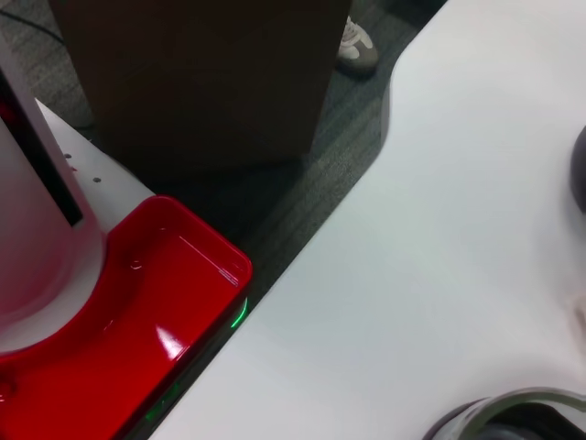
Please determine whether point (305, 225) is closer to the camera than point (39, 333).
=> No.
Estimate how far from the lens point (200, 188) is. Roughly is fine. Write numbers in words.
=> One thousand sixty-five millimetres.
More than 700 millimetres between the camera and point (262, 270)?
=> Yes.
How far is point (223, 111) from where the picture was taken? Roughly is fine. Write numbers in words.
=> Eight hundred eighty-three millimetres.
I need to know if point (46, 164) is closer than 270 millimetres to the camera.
=> No.
How far into the scene is point (238, 389), counting from the camera? Roughly is fine. Write numbers in words.
=> Two hundred thirteen millimetres.
